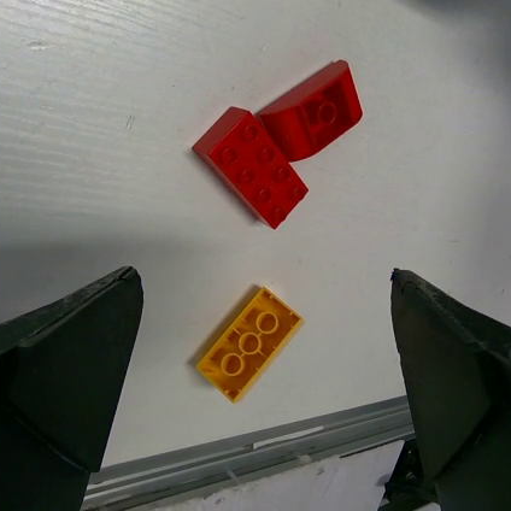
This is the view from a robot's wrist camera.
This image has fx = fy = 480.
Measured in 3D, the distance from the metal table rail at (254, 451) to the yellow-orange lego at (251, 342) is 11.9cm.
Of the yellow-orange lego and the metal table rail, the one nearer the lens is the yellow-orange lego.
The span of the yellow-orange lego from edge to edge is 3.5cm.
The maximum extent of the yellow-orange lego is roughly 6.5cm.
